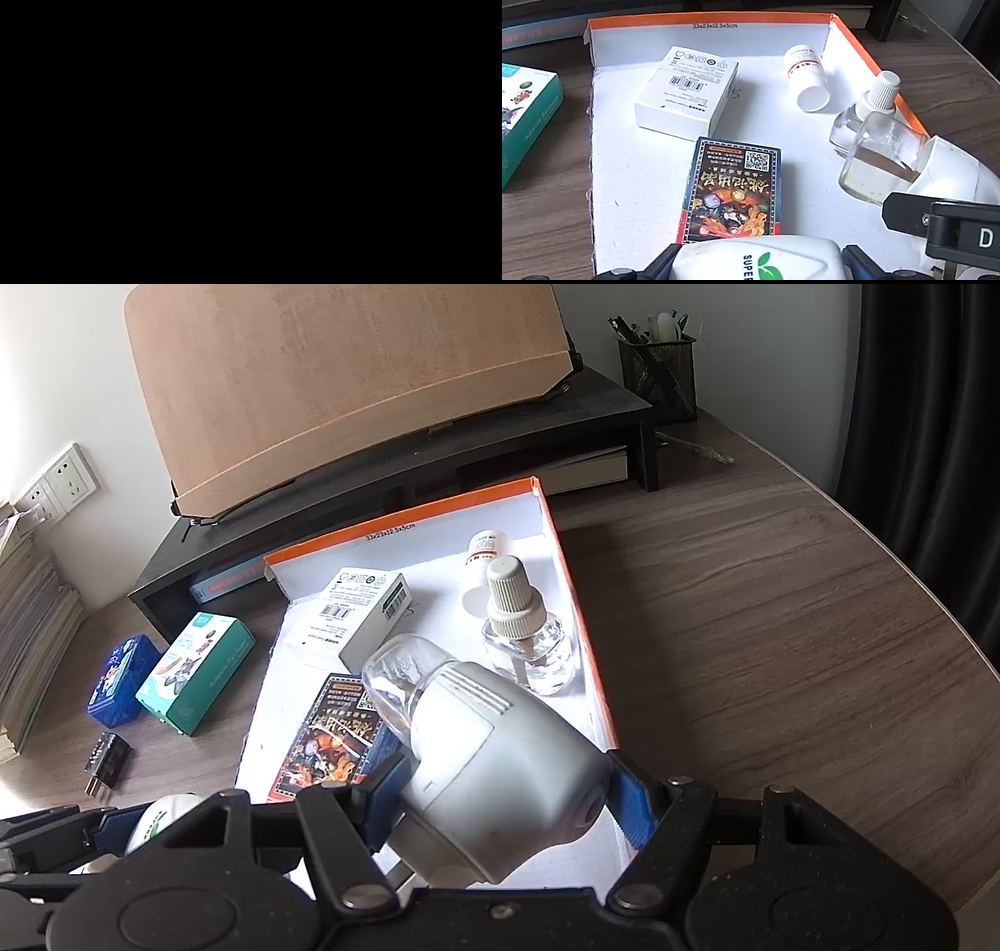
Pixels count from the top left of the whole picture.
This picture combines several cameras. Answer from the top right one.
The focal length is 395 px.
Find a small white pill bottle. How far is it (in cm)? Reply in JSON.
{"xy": [807, 77], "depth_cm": 31.2}
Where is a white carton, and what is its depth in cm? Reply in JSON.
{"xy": [688, 95], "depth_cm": 27.7}
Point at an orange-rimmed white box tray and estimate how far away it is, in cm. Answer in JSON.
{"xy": [714, 17], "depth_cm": 32.7}
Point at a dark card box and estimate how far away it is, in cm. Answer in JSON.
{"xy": [735, 191], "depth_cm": 23.7}
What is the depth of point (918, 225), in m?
0.165
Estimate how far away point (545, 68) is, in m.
0.317
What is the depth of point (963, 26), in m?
0.813
